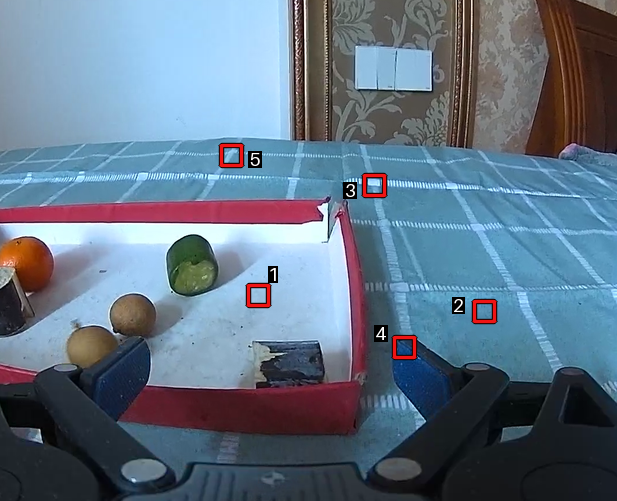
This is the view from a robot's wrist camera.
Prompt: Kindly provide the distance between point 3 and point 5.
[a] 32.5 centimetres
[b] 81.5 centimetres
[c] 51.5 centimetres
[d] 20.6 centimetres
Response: [d] 20.6 centimetres

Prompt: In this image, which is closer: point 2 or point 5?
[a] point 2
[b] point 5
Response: [a] point 2

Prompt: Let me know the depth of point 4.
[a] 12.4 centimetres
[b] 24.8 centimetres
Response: [a] 12.4 centimetres

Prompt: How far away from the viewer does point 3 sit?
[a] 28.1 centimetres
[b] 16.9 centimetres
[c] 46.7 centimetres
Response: [c] 46.7 centimetres

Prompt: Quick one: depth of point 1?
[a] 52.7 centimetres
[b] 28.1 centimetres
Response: [b] 28.1 centimetres

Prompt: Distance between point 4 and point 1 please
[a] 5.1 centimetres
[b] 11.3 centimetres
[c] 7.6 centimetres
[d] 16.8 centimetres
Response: [d] 16.8 centimetres

